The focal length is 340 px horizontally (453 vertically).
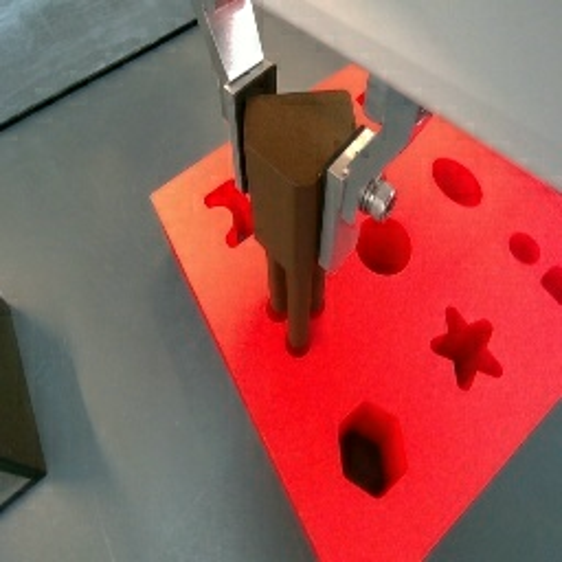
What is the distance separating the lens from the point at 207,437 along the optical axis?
22.5cm

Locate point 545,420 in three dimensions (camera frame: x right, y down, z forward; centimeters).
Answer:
(17.5, 6.8, 21.9)

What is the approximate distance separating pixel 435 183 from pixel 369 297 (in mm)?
87

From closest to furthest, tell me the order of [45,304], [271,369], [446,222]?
1. [271,369]
2. [446,222]
3. [45,304]

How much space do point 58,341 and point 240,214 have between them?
15.7 centimetres

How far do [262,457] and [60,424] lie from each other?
141 millimetres

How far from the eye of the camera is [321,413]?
179 mm

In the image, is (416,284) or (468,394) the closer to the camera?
(468,394)

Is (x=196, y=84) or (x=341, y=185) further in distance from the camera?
(x=196, y=84)

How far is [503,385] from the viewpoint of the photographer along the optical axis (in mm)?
180

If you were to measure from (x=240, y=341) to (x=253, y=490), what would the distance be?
0.073 m

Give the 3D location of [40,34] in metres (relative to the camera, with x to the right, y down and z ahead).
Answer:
(-0.248, -0.197, 0.360)

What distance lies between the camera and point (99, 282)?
10.94 inches

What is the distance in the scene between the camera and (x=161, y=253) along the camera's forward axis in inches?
11.24

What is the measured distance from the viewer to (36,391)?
24.3cm

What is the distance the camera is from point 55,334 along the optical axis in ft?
0.855

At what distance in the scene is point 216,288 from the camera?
212 mm

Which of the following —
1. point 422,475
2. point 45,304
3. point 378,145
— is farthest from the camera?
point 45,304

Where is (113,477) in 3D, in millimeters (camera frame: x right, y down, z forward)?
(-104, 95, 218)

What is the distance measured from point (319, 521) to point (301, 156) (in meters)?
0.124

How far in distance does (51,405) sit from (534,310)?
31.5 centimetres

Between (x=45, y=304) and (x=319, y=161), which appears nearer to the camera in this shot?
(x=319, y=161)

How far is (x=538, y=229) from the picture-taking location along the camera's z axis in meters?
0.218
